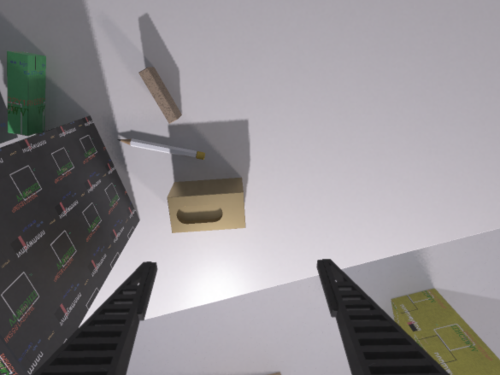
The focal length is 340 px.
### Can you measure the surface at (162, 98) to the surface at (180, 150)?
2.8 inches

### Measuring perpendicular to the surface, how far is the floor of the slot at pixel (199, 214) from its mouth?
0.3 inches

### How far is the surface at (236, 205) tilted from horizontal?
0 deg

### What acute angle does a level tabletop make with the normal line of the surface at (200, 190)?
1 deg

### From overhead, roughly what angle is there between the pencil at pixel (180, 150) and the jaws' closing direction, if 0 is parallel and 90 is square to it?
12 deg

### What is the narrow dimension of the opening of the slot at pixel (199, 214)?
0.9 inches

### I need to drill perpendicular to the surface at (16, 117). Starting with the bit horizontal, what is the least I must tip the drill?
90 deg

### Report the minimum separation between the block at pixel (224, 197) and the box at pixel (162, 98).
3.2 inches

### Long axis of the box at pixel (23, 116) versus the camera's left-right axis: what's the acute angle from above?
78 deg

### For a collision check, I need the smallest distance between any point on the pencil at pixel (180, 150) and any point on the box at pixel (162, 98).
1.3 inches

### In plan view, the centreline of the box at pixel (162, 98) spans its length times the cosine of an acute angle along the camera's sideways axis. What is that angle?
63 deg

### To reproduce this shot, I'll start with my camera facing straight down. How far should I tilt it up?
20 deg

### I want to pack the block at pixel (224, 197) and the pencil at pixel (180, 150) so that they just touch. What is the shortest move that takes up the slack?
1.1 inches

